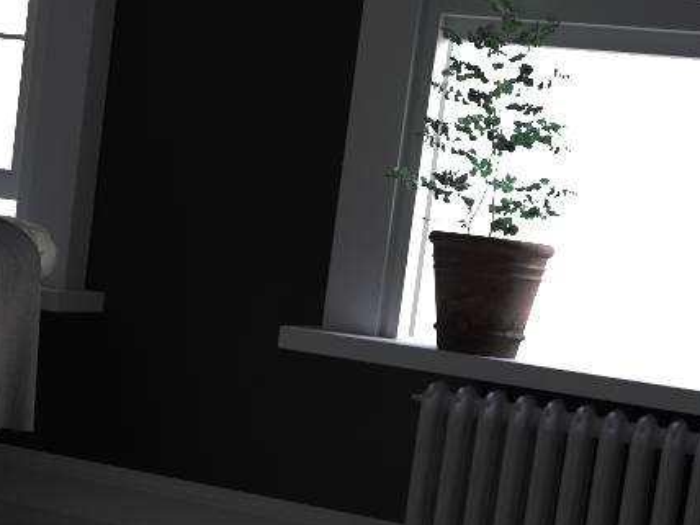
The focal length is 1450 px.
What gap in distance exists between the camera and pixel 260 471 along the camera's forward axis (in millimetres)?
4738

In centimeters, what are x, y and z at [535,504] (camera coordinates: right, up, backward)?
(52, -68, -403)

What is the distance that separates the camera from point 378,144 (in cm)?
449

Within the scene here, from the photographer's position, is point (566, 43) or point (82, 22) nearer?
point (566, 43)

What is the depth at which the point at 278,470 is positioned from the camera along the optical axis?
15.5 feet

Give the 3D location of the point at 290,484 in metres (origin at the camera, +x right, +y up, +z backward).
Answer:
(-0.20, -0.73, -4.70)

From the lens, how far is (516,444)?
4.06m

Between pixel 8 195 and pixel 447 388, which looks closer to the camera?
pixel 447 388

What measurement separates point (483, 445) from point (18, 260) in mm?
1380

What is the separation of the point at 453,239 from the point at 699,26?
2.98 feet

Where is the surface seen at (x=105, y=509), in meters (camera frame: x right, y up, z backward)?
(-0.84, -0.85, -4.91)

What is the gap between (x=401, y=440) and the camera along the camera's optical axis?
458cm

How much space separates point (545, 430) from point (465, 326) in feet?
1.31

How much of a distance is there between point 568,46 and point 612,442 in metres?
1.20

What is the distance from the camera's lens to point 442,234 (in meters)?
4.22

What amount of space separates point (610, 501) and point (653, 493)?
29cm

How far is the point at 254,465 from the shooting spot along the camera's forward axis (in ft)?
15.6

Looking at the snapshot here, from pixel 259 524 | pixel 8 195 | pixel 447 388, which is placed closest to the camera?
pixel 447 388

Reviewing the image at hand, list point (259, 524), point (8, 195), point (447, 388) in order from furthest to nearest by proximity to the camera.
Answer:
1. point (8, 195)
2. point (259, 524)
3. point (447, 388)

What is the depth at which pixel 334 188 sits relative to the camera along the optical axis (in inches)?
184

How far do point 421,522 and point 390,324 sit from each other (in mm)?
648

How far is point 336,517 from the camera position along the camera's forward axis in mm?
4634
